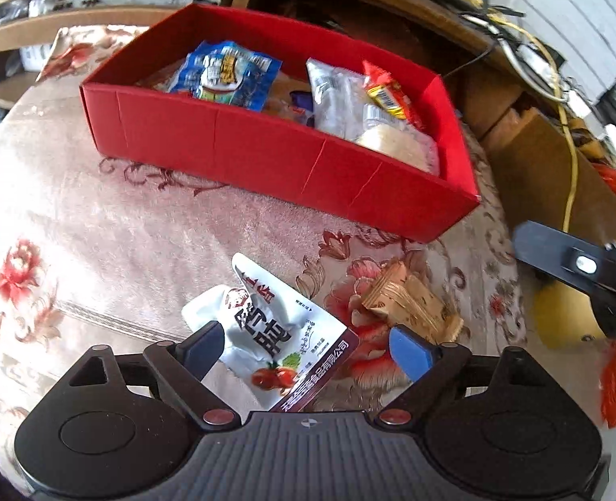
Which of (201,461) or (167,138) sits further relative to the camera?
(167,138)

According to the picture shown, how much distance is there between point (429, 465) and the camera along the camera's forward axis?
0.143 feet

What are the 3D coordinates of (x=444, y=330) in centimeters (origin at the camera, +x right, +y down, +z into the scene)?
(10.0, 5.8, 19.9)

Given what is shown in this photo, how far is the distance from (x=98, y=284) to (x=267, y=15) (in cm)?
28.5

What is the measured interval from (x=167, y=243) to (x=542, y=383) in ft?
0.660

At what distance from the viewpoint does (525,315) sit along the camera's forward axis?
0.243 metres

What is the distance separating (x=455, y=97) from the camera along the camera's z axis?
1.591 feet

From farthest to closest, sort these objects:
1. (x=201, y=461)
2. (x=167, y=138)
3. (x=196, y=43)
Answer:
(x=196, y=43)
(x=167, y=138)
(x=201, y=461)

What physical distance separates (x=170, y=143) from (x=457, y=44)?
37.2 cm

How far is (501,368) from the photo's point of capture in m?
0.071

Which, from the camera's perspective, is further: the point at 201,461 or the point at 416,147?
the point at 416,147

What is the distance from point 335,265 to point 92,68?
13.51 inches

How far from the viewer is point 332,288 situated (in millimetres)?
198

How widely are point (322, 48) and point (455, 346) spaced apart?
0.976 feet

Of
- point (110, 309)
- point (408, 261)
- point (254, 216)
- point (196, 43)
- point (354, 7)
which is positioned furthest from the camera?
point (354, 7)

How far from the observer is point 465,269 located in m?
0.242

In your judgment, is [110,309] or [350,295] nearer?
[110,309]

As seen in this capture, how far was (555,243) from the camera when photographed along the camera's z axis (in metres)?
0.086

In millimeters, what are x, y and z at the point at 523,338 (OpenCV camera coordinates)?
(213, 85, 231)

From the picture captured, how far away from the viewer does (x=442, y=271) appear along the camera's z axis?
23.2 cm

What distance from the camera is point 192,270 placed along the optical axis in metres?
0.175

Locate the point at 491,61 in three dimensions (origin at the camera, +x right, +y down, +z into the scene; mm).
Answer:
(248, -260, 291)

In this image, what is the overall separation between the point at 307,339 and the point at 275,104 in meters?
0.185
